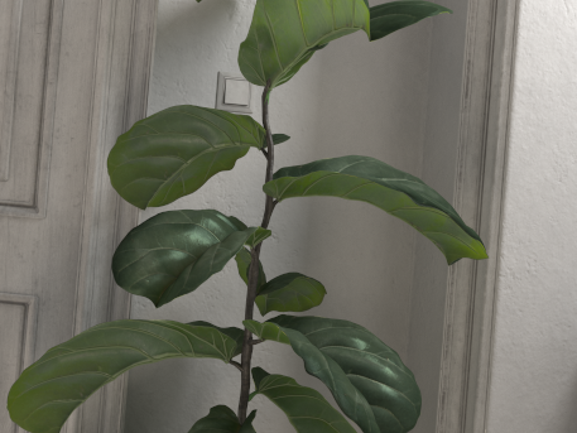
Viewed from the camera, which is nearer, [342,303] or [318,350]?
[318,350]

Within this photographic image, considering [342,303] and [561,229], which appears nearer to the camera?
[561,229]

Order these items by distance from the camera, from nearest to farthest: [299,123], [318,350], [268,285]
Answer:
[318,350] < [268,285] < [299,123]

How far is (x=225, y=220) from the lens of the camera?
1.89m

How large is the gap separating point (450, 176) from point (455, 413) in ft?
1.54

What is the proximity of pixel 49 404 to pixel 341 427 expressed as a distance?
0.53 meters

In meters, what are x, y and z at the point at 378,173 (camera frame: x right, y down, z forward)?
(0.16, -0.08, 1.99)

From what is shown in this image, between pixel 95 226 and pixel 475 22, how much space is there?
0.85 m

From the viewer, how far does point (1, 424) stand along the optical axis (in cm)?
228

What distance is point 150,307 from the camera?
2.28 m

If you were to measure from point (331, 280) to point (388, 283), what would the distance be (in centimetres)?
13

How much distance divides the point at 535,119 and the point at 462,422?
0.59 m

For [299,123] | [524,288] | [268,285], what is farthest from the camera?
[299,123]

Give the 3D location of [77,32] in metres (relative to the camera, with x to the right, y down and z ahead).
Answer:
(-0.42, -0.37, 2.22)

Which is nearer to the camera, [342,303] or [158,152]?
[158,152]

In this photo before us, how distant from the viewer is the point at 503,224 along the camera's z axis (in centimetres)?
211

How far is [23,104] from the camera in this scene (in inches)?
88.7

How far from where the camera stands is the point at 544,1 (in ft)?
6.89

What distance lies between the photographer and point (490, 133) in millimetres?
2150

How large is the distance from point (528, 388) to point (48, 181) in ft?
3.31

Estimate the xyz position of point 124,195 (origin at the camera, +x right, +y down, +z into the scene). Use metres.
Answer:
(-0.31, -0.04, 2.13)

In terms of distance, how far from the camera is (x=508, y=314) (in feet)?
6.96

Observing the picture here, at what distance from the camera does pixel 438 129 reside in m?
2.37
